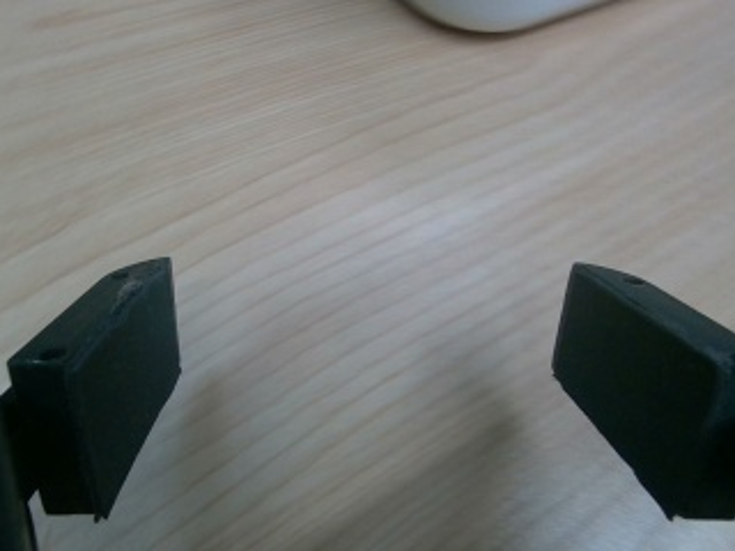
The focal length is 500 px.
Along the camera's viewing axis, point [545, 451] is 11.1 centimetres out.
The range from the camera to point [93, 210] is 12.6 centimetres.
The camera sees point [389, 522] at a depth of 9.9 centimetres.
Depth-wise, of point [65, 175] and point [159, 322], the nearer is point [159, 322].
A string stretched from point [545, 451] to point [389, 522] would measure 3.7 centimetres.
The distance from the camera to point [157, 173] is 13.5 centimetres.
